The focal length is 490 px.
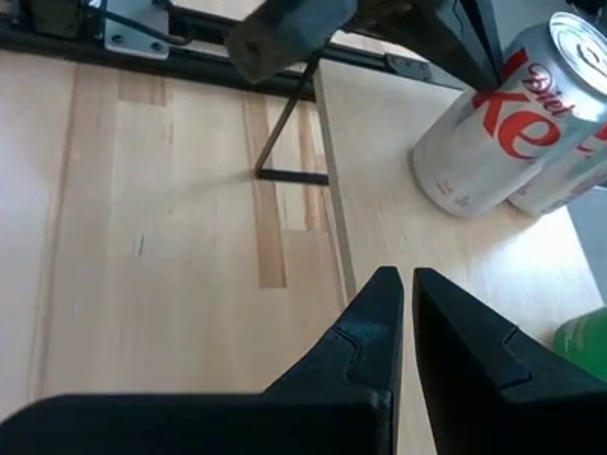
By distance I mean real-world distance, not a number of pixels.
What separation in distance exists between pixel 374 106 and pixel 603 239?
1.972 meters

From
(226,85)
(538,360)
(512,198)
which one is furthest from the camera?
(226,85)

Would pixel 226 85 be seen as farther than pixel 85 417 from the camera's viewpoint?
Yes

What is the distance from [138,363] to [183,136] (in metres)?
0.192

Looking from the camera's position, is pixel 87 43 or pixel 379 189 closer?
pixel 379 189

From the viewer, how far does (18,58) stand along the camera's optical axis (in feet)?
1.372

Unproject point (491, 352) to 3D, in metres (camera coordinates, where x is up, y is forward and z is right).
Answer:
(-0.017, 0.065, 0.026)

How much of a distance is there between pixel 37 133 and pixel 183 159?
0.348 feet

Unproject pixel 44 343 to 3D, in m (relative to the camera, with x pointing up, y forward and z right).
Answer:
(-0.073, 0.334, -0.160)

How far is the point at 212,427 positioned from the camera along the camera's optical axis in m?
0.037

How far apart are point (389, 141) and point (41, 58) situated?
301mm

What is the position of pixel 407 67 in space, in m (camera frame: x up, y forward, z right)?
(0.188, 0.556, 0.122)

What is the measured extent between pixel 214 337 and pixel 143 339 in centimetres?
4.8

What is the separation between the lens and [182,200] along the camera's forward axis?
41.1 cm

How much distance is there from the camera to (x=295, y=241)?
430 millimetres

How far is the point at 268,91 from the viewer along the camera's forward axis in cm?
48.8

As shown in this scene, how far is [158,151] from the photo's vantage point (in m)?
0.423

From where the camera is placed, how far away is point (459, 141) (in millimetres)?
268

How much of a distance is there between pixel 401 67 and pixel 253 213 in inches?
10.33

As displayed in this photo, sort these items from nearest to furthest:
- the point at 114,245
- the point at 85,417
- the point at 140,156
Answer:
the point at 85,417 < the point at 114,245 < the point at 140,156

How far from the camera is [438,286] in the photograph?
9.0 cm

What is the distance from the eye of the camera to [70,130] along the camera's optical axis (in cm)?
40.5
